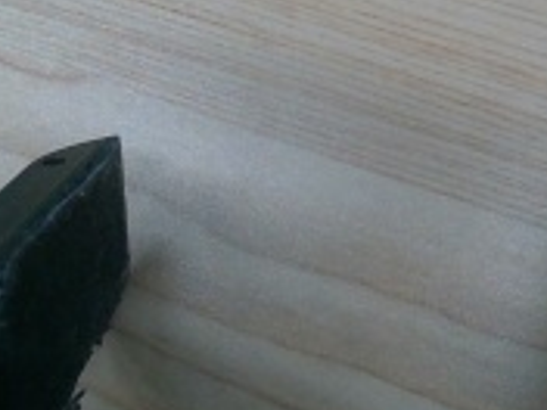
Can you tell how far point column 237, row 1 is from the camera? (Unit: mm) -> Roughly 126 mm.
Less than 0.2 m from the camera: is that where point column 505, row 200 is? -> Yes.
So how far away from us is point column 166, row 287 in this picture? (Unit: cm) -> Roughly 10.6 cm.
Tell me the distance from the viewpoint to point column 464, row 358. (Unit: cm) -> Roughly 9.9 cm.
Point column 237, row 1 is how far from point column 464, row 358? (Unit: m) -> Roughly 0.075 m.
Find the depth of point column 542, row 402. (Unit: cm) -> Roughly 9.6 cm.
